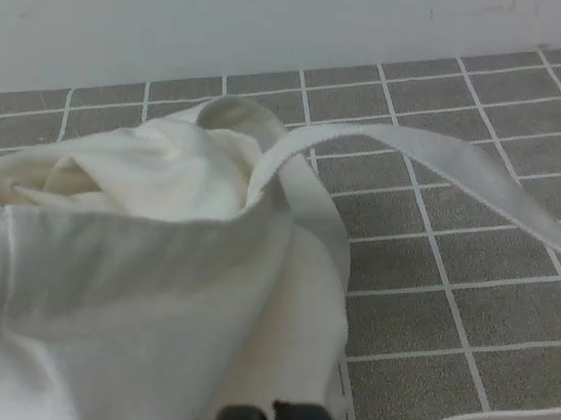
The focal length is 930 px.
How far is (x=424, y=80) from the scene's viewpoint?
596 millimetres

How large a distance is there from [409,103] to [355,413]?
0.258 metres

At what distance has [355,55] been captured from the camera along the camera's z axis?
61.9 cm

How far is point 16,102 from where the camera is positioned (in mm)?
607

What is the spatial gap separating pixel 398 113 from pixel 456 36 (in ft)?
0.289

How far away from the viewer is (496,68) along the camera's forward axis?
604 millimetres

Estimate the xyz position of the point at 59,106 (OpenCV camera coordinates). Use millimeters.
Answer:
(-143, -68, 598)

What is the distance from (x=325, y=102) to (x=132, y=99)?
0.126 meters

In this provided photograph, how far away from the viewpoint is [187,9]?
0.589 m

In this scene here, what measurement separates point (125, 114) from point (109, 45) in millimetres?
52

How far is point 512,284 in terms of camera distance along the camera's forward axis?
42.5 cm

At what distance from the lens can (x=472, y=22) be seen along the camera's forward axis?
609 millimetres

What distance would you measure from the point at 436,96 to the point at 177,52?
0.555 ft

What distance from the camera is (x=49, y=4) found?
57.5cm

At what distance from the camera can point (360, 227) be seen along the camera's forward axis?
462mm

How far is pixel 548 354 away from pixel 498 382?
0.027 meters

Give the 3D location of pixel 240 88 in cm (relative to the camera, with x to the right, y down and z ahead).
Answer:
(-2.6, -7.9, 60.6)

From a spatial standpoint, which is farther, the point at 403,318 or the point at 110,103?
the point at 110,103

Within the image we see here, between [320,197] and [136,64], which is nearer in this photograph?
[320,197]

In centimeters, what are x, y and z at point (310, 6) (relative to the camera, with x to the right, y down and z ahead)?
(1.9, -12.9, 59.2)
